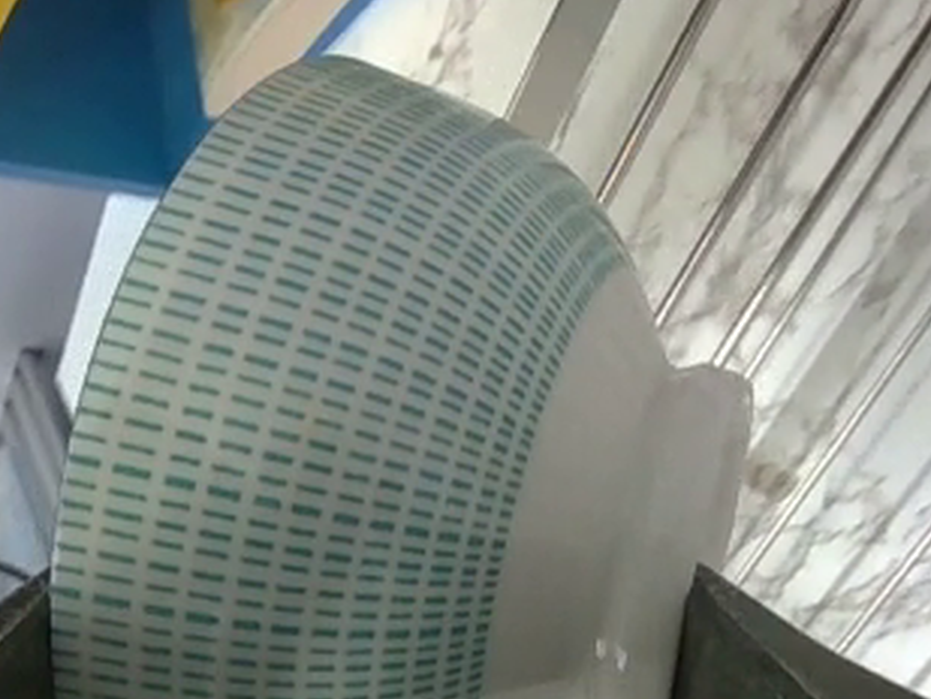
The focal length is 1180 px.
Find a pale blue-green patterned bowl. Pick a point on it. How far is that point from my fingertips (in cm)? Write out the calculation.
Where the fingertips would meet: at (379, 586), depth ≈ 14.9 cm
Pale blue-green patterned bowl: at (405, 486), depth ≈ 11.7 cm
Forward = object depth - fingertip depth = 11.7 - 14.9 = -3.2 cm
Right of the fingertips ≈ 0.3 cm
Down from the fingertips ≈ -1.4 cm
Straight-line distance = √(forward² + right² + down²) = √((-3.2)² + 0.3² + (-1.4)²) = 3.5 cm
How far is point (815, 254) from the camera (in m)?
0.309
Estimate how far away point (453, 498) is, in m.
0.119
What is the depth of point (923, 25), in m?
0.286
